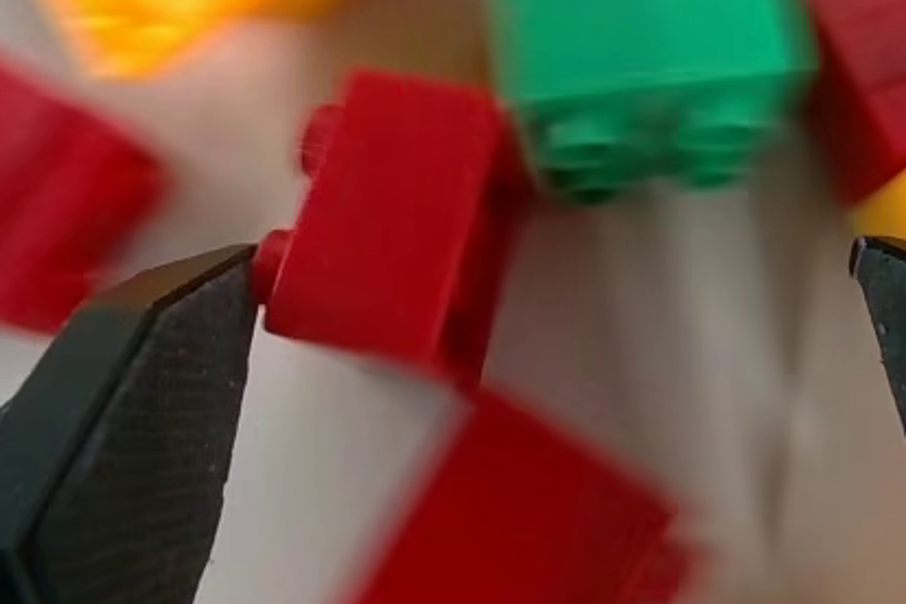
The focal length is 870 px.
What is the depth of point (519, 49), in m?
0.093
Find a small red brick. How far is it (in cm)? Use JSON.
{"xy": [388, 224], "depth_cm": 9.5}
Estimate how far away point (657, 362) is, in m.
0.115
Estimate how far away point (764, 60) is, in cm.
9.1
